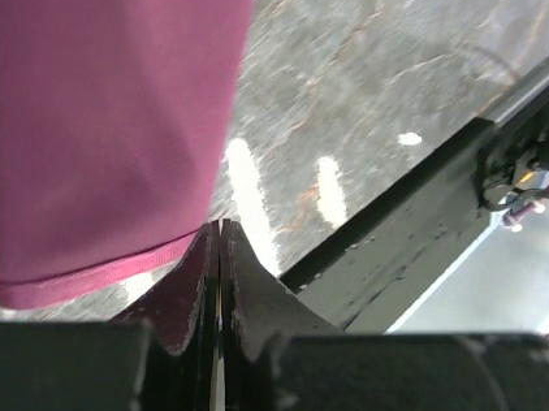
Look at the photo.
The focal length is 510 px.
1. Which of the two, the spot at (81, 368) or the spot at (526, 269), is further from the camera?
spot at (526, 269)
2. Which is the closer of the two, the spot at (253, 229) or the spot at (415, 392)?
spot at (415, 392)
3. Which object has the greater depth, the spot at (517, 290) or the spot at (268, 190)?
spot at (517, 290)
4. Could you estimate how far the spot at (381, 390) is from the camera (metres)? Number only.
0.034
5. In the actual world, the spot at (415, 392) is how far from the spot at (268, 190) (metres)? Number only.
0.212
